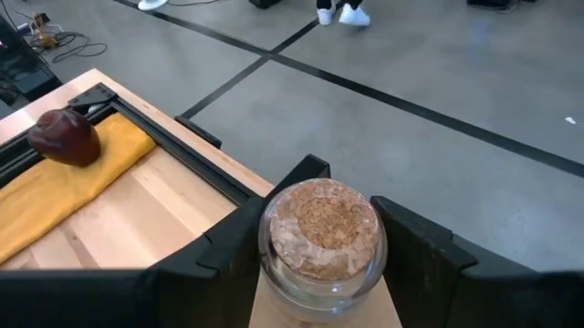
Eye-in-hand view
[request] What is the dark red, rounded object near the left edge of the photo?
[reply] It looks like an apple or a similar dark red fruit.
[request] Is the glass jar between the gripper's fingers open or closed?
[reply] The jar is closed with a cork stopper.
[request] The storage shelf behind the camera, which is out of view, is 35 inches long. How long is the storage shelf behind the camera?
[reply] The storage shelf is 35 inches long.
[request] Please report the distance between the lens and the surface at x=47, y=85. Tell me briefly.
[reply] Around 2.0 m.
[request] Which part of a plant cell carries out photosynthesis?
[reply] The chloroplast
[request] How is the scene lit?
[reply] Fairly bright, even indoor light
